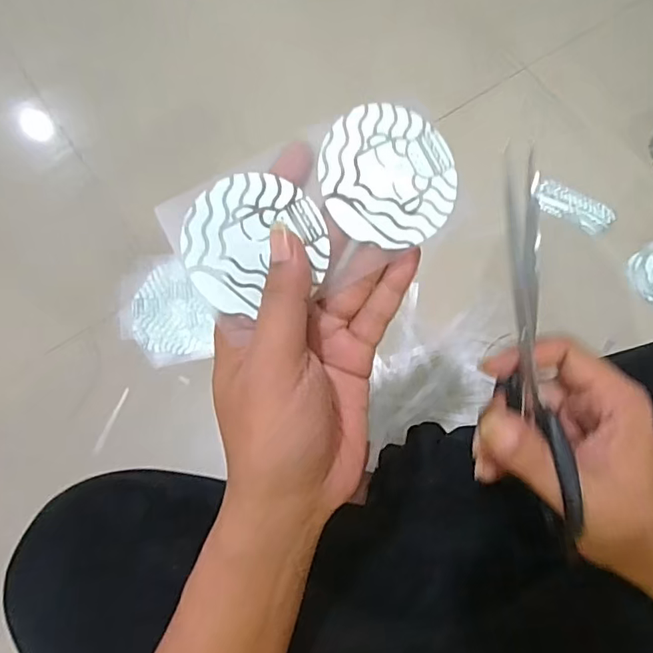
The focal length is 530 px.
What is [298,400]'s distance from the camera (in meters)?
0.233

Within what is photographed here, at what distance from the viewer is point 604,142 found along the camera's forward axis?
688 mm

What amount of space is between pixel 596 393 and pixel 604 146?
550mm

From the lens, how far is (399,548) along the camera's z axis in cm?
48.6

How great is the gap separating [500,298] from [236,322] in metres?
0.473

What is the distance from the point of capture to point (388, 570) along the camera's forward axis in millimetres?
478

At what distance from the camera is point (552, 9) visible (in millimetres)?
783

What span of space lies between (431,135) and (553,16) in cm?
72.1

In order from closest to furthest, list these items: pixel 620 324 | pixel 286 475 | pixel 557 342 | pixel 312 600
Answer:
pixel 286 475 → pixel 557 342 → pixel 312 600 → pixel 620 324

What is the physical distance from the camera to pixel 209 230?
25.1cm

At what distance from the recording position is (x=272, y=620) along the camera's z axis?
0.275 m

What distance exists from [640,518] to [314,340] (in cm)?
18.9

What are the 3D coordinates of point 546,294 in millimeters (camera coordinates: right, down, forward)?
(283, -41, 647)

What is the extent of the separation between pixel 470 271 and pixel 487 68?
35.8 cm

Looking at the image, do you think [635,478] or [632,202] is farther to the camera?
[632,202]

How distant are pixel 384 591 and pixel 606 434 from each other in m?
0.285

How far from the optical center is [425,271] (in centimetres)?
65.5

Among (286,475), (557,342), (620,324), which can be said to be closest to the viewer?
(286,475)

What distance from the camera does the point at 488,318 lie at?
639 mm

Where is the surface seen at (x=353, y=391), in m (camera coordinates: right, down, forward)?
(0.015, 0.034, 0.276)

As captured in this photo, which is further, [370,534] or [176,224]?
[370,534]

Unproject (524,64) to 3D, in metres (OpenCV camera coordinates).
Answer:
(0.297, -0.394, 0.752)
